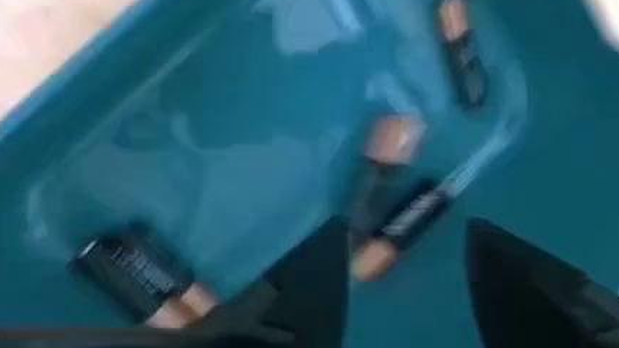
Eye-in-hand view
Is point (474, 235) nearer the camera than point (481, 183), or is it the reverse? Point (474, 235) is closer.
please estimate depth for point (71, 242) That's 17.3 centimetres.
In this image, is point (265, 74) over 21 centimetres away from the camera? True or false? False.
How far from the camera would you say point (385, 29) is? About 16.5 centimetres from the camera.
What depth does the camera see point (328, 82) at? It's roughly 16.8 centimetres from the lens.
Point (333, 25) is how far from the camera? 16.2 centimetres.
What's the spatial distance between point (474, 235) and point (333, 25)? It comes to 9.7 centimetres.
